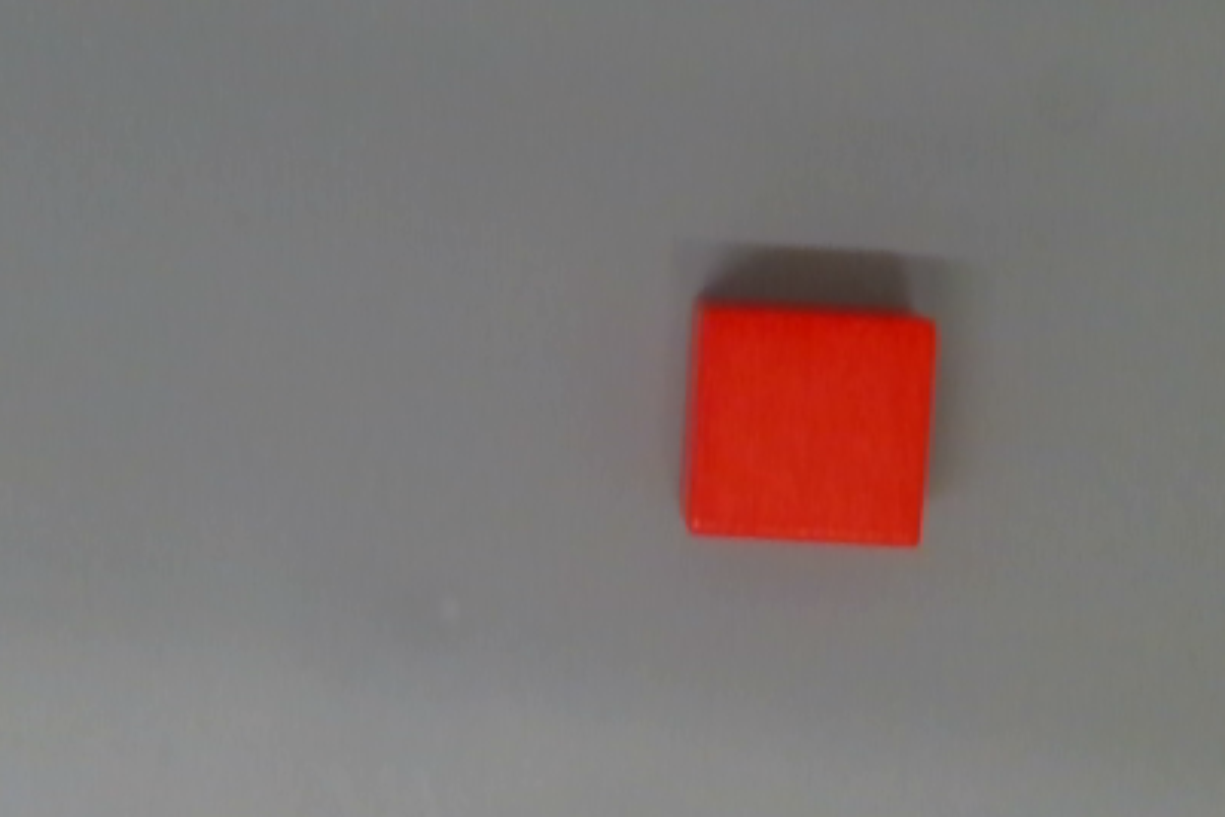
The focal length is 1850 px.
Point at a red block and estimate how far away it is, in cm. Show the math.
Location: (809, 397)
Endpoints: (691, 417), (928, 432)
Apparent size = sqrt((928 - 691)^2 + (432 - 417)^2) = 237 px
Actual size ≈ 4.5 cm
Distance = focal length * actual size / apparent size = 1850 * 4.5 / 237 = 35.1 cm
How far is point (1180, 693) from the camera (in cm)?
37.6
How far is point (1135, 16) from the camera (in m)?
0.37
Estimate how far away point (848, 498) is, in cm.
35.2
